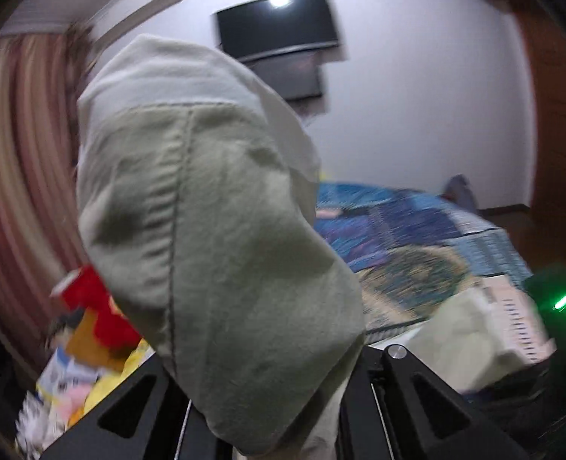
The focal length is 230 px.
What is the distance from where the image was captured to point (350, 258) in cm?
45.1

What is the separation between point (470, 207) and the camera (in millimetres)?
1158

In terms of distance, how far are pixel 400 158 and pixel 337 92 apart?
0.601 m

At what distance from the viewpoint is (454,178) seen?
1.257 m

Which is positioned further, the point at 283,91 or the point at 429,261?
the point at 283,91

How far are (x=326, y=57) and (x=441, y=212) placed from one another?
1.190 m

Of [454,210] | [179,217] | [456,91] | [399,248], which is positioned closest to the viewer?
[179,217]

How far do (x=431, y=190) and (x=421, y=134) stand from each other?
0.410 meters

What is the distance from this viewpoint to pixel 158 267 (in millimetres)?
48

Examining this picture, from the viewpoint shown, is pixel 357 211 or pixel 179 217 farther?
pixel 357 211

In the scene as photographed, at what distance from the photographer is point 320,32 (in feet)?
3.252

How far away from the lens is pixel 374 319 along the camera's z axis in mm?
309

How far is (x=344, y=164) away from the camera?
1.430m

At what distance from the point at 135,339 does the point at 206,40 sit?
169.2 centimetres

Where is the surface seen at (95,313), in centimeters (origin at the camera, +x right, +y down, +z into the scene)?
(-46.0, 20.6, 39.9)

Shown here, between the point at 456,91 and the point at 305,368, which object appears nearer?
the point at 305,368

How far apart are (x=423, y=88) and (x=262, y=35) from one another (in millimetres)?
1079

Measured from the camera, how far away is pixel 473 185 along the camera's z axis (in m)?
1.319

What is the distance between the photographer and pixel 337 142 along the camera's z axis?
1369mm

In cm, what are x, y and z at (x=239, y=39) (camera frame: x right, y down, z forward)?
(-27.1, -117.7, 105.3)

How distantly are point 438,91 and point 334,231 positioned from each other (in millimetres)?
1388

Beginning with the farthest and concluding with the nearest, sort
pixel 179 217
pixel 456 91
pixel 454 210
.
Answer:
pixel 456 91, pixel 454 210, pixel 179 217

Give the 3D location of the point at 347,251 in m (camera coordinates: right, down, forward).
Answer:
(0.139, 0.047, 0.488)
